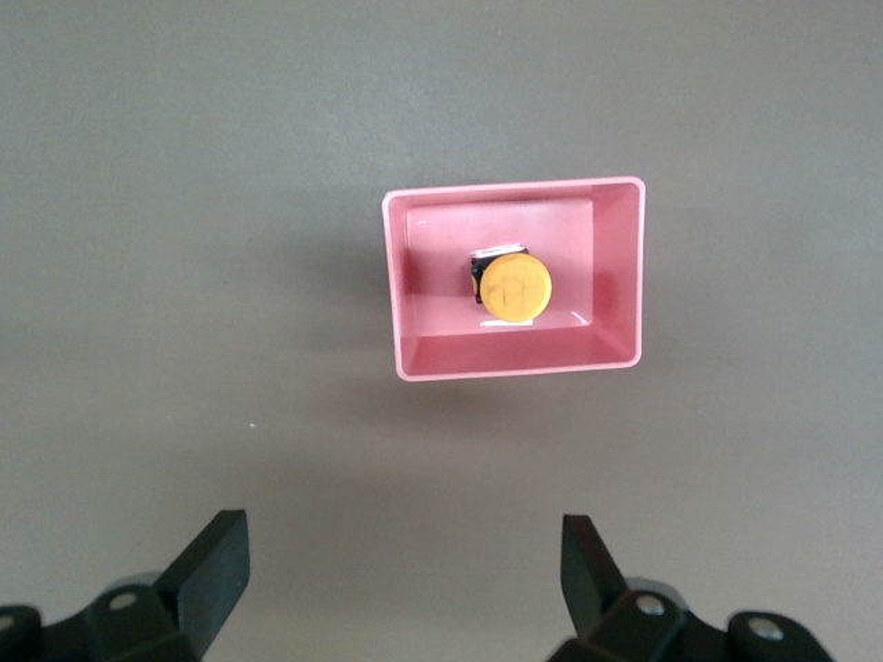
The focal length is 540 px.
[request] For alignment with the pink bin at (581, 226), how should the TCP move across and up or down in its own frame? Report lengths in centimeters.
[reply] 10.5 cm right; 10.8 cm up.
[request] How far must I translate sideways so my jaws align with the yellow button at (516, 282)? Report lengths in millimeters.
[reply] 51 mm right.
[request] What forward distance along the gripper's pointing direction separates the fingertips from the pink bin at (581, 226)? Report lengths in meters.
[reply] Roughly 0.210 m.
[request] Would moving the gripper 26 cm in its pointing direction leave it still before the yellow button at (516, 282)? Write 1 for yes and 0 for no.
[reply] 0
